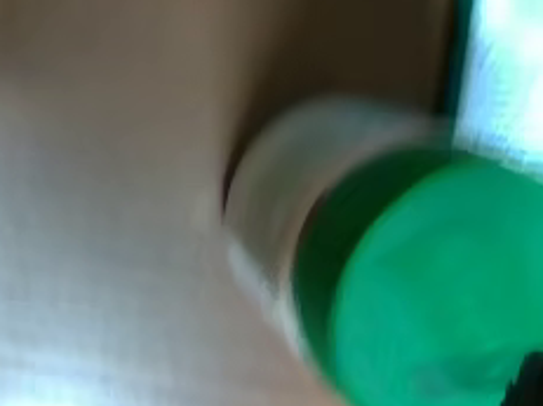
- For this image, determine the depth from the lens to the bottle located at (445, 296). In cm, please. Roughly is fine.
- 17 cm
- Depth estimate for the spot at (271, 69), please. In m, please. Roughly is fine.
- 0.22 m
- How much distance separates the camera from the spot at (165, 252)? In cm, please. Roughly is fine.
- 23 cm
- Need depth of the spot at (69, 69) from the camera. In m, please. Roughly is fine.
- 0.20 m
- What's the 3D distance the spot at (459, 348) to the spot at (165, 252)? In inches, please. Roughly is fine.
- 4 in
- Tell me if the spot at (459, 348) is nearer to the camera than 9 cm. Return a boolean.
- False
